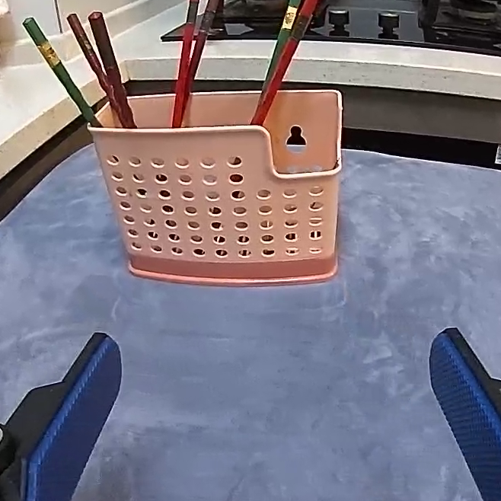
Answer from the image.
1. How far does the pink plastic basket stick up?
Approx. 14.2 cm.
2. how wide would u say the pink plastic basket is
Approx. 17.9 cm.
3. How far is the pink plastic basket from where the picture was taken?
Approx. 34.8 cm.
